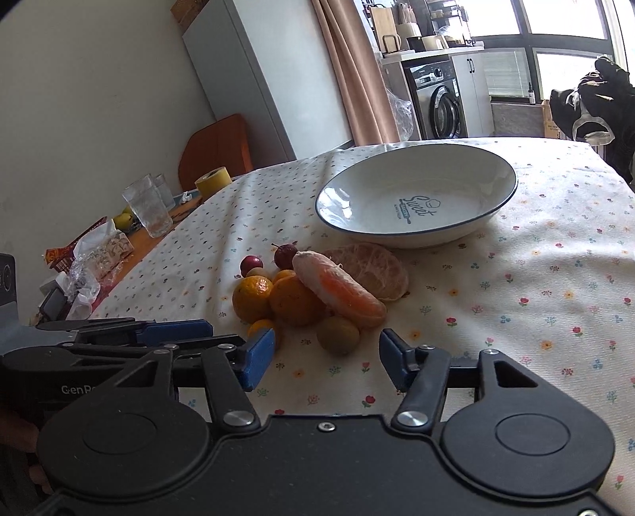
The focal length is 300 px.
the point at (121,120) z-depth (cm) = 100.2
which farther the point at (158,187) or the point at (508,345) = point at (158,187)
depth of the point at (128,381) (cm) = 6.7
